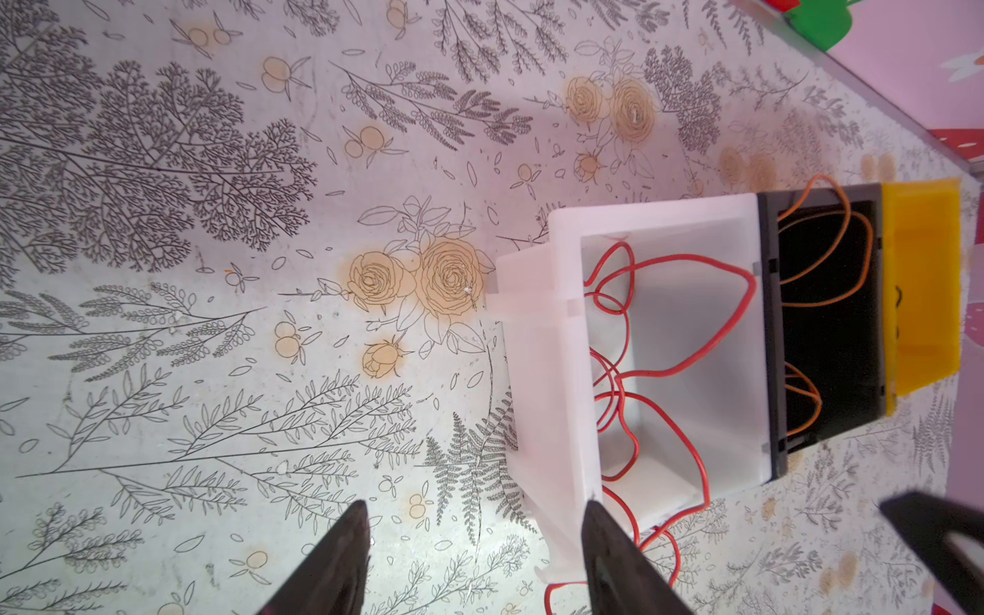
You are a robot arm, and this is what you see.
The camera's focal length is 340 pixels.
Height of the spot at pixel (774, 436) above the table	81 mm.
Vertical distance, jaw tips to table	104 mm.
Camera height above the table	189 mm.
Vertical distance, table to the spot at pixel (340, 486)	0 mm.
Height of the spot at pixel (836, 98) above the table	0 mm.
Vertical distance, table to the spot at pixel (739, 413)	70 mm.
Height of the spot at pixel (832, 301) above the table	69 mm.
